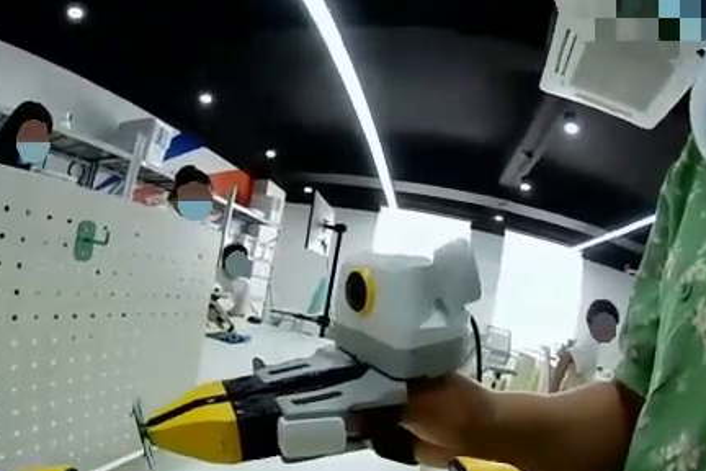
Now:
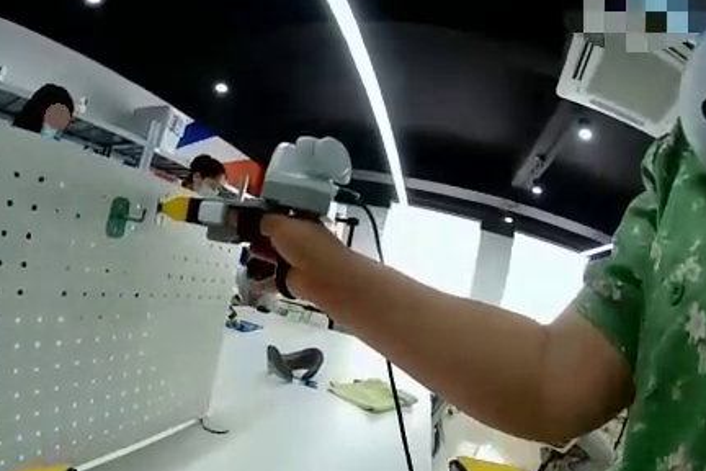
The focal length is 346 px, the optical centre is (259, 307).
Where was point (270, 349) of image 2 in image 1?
[256, 361]
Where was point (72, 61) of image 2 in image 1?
[58, 76]
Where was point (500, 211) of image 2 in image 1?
[490, 210]
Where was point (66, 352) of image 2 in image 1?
[42, 373]
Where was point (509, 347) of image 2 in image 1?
moved
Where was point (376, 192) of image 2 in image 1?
[364, 196]
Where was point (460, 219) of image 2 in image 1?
[449, 220]
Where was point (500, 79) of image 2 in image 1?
[484, 78]
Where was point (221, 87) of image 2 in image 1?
[206, 98]
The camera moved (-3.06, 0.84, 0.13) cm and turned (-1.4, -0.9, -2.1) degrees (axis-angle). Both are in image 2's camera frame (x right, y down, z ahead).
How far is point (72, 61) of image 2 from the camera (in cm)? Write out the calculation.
In image 1: (58, 76)
Lens distortion: too large to triangulate
Depth ~ 203.3 cm
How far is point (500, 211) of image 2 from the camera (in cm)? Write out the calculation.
In image 1: (490, 210)
Lens distortion: too large to triangulate
Depth ~ 454.8 cm
